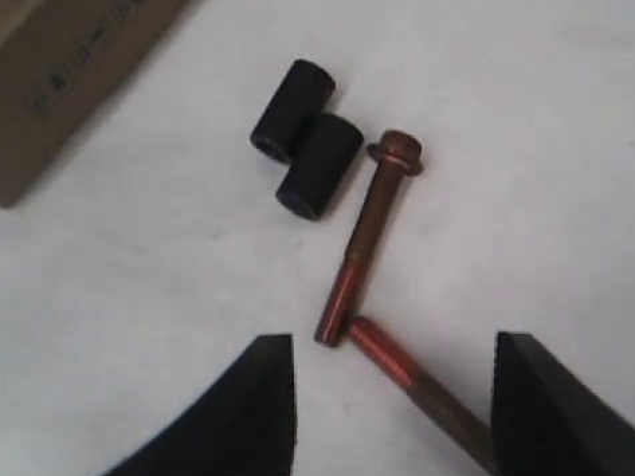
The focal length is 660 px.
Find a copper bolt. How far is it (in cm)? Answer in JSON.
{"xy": [395, 153], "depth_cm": 22.3}
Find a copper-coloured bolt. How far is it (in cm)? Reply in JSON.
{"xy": [377, 345], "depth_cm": 20.7}
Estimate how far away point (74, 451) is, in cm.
21.3
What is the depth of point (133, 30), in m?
0.25
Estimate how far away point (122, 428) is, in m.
0.21
